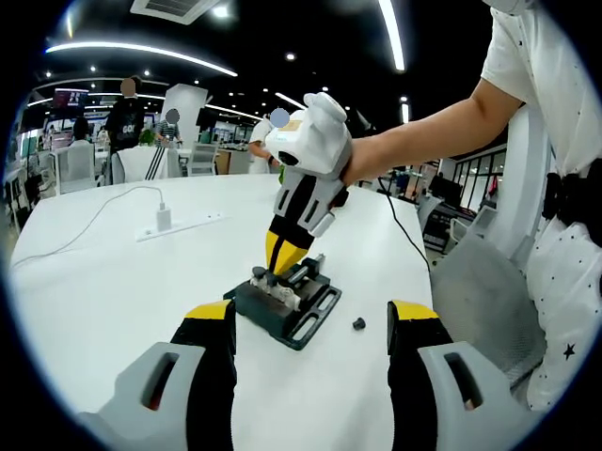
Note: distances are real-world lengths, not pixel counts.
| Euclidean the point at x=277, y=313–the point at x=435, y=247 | 125.1in |
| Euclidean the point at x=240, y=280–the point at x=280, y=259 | 5.1in |
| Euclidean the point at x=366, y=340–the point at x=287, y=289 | 5.4in |
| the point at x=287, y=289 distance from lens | 9.7in |
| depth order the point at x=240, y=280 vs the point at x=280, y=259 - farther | The point at x=240, y=280 |
